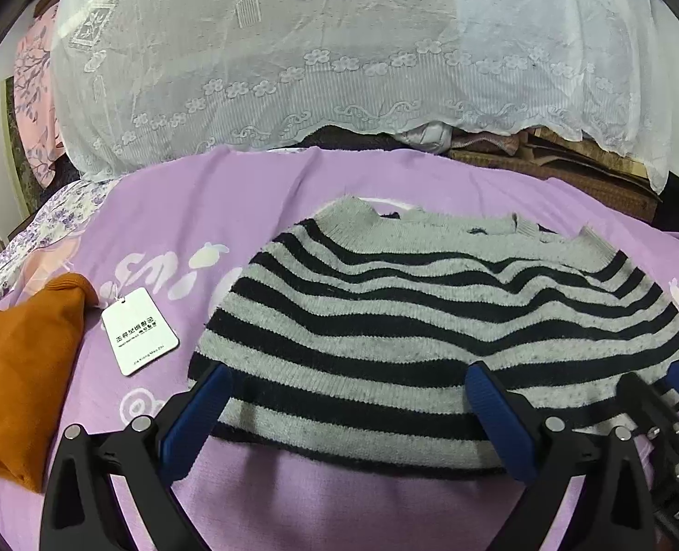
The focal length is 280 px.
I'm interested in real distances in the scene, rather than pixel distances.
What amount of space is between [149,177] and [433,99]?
1.891 ft

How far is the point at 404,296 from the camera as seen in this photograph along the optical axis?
17.5 cm

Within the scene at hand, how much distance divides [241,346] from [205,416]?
0.065 m

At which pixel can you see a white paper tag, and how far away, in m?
(138, 331), 0.165 m

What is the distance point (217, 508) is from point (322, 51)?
64.4 centimetres

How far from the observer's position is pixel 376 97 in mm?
481

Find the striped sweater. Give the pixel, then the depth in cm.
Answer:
[443, 334], 14.9 cm

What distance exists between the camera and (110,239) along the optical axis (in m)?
0.299

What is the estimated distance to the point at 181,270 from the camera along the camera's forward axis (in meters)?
0.224

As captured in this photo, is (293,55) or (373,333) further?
(293,55)

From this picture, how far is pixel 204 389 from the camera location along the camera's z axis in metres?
0.086

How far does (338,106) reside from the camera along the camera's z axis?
0.501m

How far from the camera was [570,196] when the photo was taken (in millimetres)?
289

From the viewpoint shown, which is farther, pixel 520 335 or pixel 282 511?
pixel 520 335

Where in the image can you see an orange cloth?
[23, 380]

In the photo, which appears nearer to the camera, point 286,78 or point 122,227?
point 122,227

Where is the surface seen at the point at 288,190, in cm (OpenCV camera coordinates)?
(-6.3, -10.5, 33.6)

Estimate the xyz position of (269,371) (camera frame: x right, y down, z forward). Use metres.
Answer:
(-0.036, 0.049, 0.136)

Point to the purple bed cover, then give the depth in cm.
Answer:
[175,223], 29.0 cm

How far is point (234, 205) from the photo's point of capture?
0.316m
